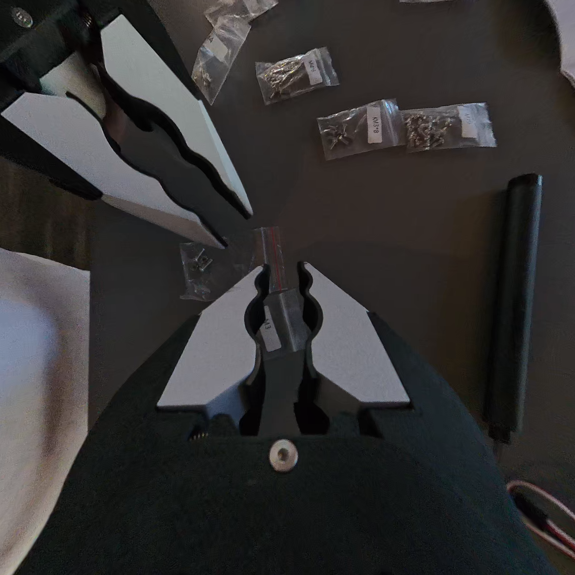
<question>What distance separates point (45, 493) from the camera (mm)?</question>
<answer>About 153 mm from the camera.</answer>
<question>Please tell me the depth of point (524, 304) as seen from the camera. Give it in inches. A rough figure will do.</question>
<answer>Point (524, 304) sits about 5 in away.</answer>
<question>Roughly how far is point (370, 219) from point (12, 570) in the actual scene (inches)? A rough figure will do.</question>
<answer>Straight line: 12 in.</answer>
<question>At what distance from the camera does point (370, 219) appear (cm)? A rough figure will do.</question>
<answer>The depth is 17 cm.</answer>
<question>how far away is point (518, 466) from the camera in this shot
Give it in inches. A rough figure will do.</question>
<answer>Approximately 5 in.</answer>
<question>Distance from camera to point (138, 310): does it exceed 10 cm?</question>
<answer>Yes</answer>
